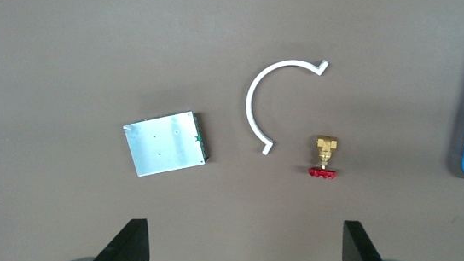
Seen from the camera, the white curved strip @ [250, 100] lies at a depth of 588 mm.
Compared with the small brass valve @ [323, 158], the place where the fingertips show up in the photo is lower.
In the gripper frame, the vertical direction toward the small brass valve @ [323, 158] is down.
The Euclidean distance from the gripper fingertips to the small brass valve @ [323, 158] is 444 mm.
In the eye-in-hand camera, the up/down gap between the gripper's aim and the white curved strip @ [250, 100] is 49 mm up.
